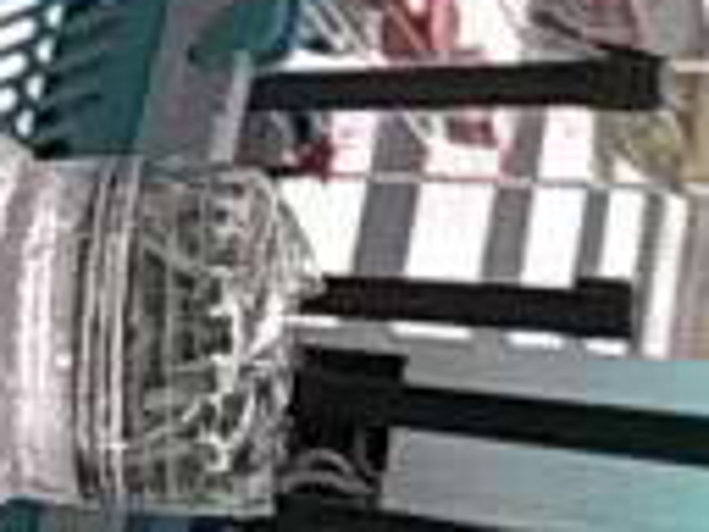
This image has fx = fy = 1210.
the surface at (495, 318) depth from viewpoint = 1.61m
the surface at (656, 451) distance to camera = 1.22m
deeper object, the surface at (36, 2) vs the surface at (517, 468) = the surface at (517, 468)
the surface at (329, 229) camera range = 2.63m
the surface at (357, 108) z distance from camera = 1.79m
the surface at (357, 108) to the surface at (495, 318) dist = 0.39m
